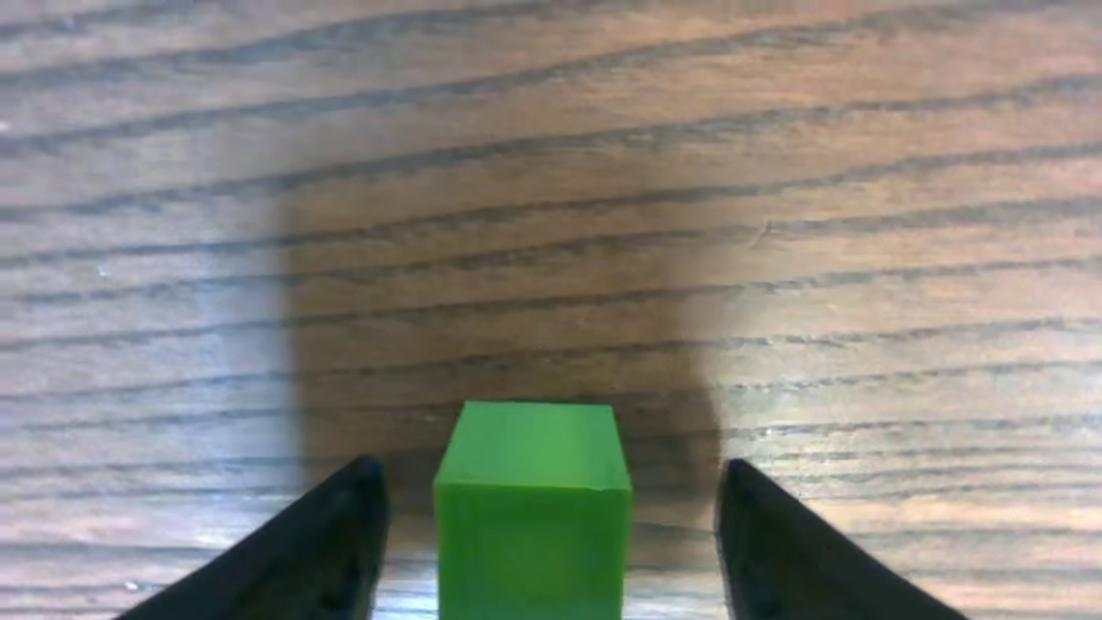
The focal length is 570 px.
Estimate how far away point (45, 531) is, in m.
0.11
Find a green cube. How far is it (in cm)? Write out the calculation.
Pixel: (529, 507)
Edges: (436, 510), (631, 510)
Apparent span = 631 - 436 = 195 px
Real span ≈ 2.7 cm
Depth = focal length × real span / apparent span = 570 × 2.7 / 195 = 7.9 cm
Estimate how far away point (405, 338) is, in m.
0.10
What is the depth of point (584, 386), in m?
0.10
